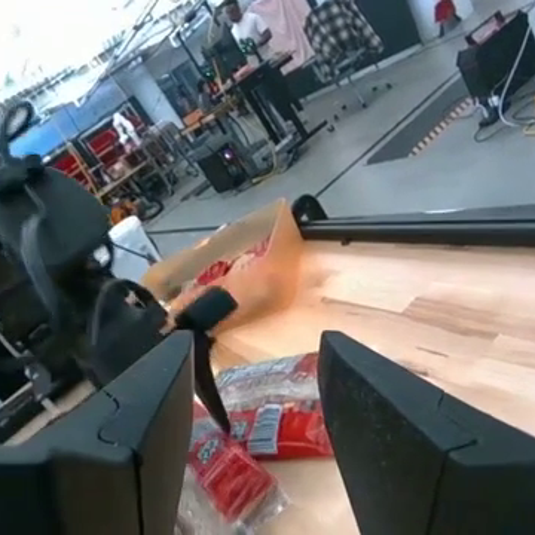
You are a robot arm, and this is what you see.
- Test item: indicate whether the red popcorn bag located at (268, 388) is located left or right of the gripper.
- Right.
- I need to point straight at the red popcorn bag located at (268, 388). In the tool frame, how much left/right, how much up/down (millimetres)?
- Right: 38 millimetres, down: 184 millimetres.
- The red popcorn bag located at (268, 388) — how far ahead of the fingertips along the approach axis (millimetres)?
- Approximately 256 millimetres.
